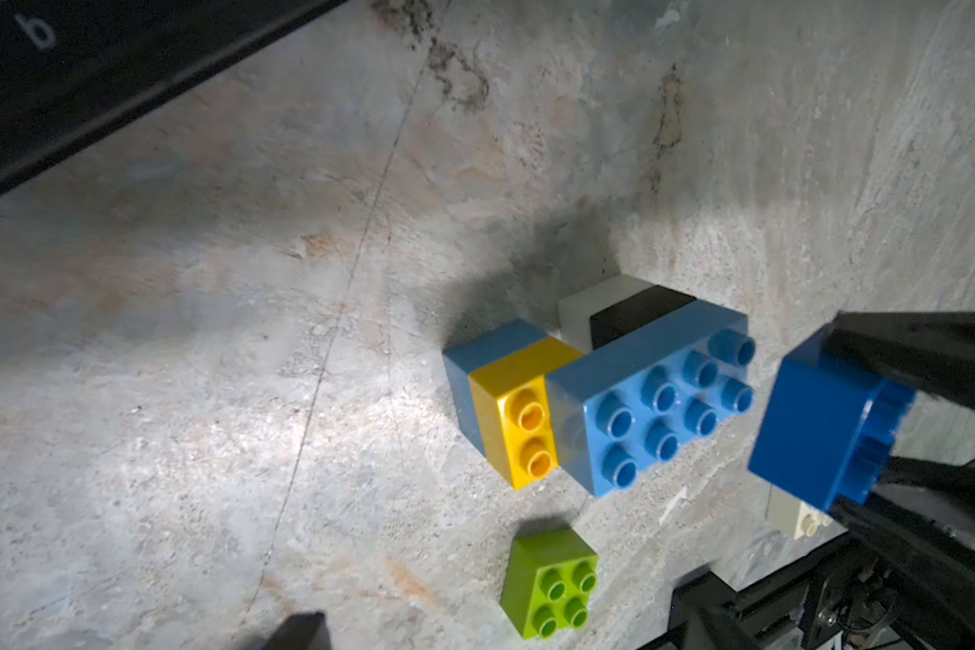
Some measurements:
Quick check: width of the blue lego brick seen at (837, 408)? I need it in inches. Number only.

1.2

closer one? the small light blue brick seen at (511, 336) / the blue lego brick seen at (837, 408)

blue lego brick

